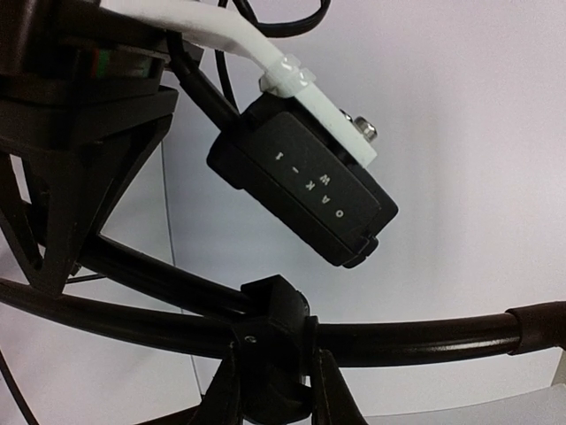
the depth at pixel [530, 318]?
9.4 cm
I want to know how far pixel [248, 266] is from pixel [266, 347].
47.9 cm
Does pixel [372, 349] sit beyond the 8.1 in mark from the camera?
no
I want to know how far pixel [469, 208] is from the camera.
47.4 cm
